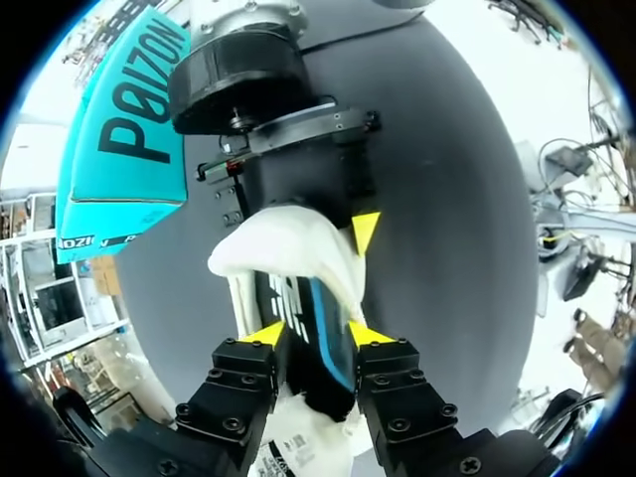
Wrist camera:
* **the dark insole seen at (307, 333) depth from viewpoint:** 0.112 metres
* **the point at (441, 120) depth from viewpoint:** 0.154 metres
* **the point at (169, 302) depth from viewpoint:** 0.250 metres
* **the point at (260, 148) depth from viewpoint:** 0.126 metres
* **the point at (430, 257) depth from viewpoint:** 0.171 metres
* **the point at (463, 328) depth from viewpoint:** 0.167 metres
